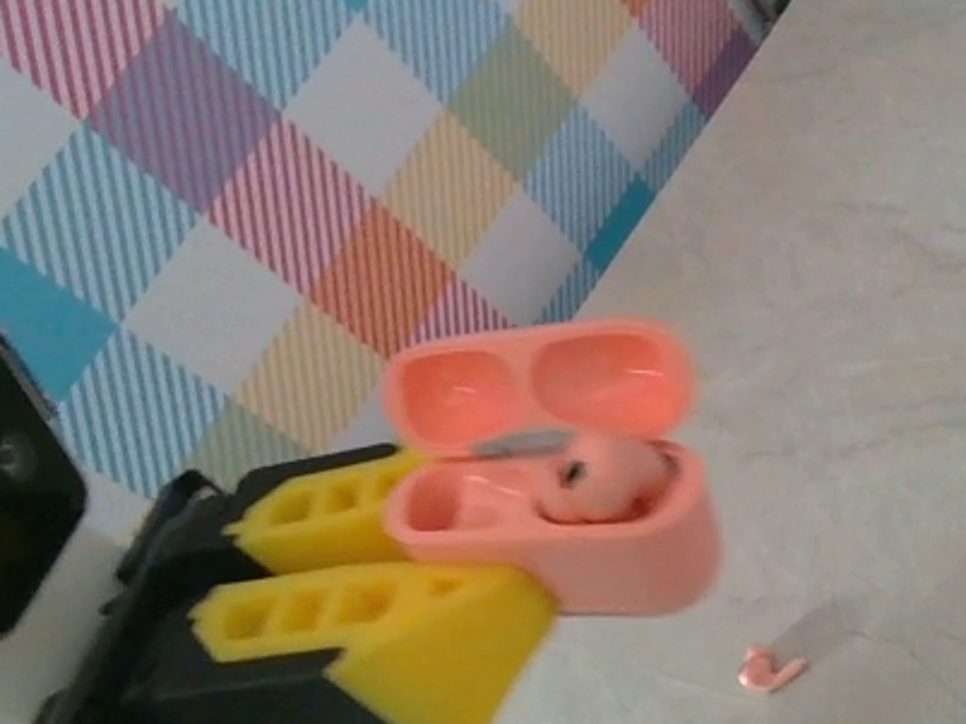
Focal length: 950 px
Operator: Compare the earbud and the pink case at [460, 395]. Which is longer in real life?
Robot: the pink case
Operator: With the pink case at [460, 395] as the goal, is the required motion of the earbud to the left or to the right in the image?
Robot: left
